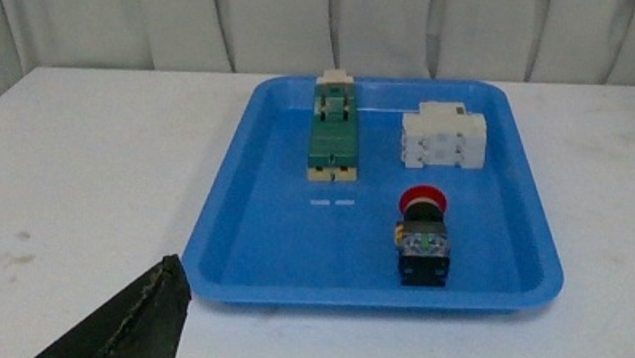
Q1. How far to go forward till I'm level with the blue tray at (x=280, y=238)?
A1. 321 millimetres.

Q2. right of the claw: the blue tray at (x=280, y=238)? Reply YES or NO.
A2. NO

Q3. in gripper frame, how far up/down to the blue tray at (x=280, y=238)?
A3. Down by 258 millimetres.

